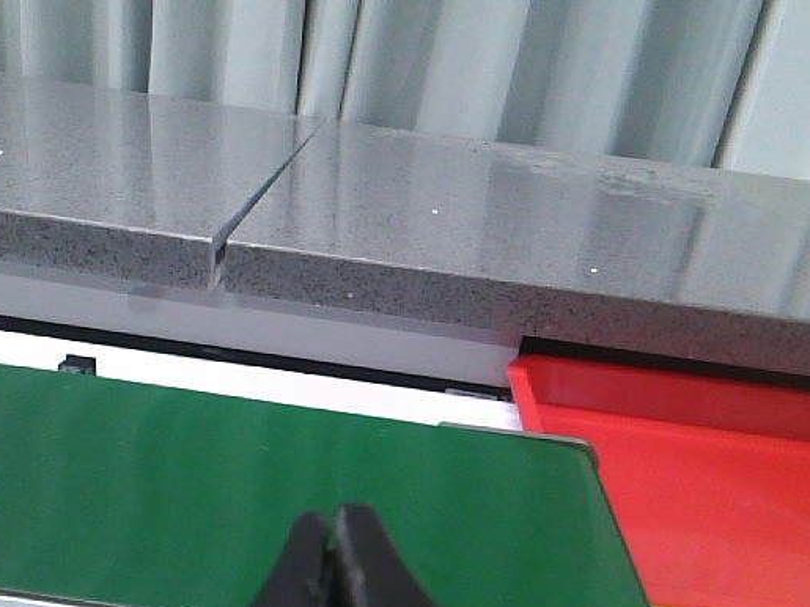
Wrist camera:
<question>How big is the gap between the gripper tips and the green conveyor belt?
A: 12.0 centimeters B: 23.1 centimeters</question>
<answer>B</answer>
